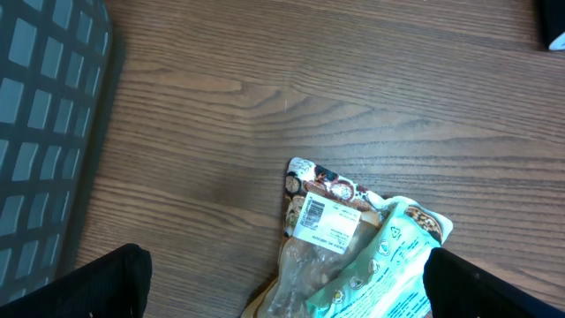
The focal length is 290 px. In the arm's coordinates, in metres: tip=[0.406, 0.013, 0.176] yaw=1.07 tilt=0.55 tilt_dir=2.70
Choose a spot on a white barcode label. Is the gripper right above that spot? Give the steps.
White barcode label: pixel (328, 220)
Where the gripper would land: (289, 216)
Offset right in the image ≈ 0.033 m
Offset up in the image ≈ -0.004 m
Image right, in the arm's axes = (cos(yaw), sin(yaw)) = (cos(1.07), sin(1.07)) = (0.480, 0.877)
Image up, in the arm's axes = (-sin(yaw), cos(yaw)) = (-0.877, 0.480)
Move = offset right × image right + offset up × image up = 0.033 × (0.480, 0.877) + (-0.004) × (-0.877, 0.480) = (0.019, 0.027) m
Target = tip + move = (0.406, 0.013) + (0.019, 0.027) = (0.425, 0.040) m
Distance to move = √(0.019² + 0.027²) = 0.033 m
Lined up (within 0.02 m)? 0.033 ≥ 0.02, so no
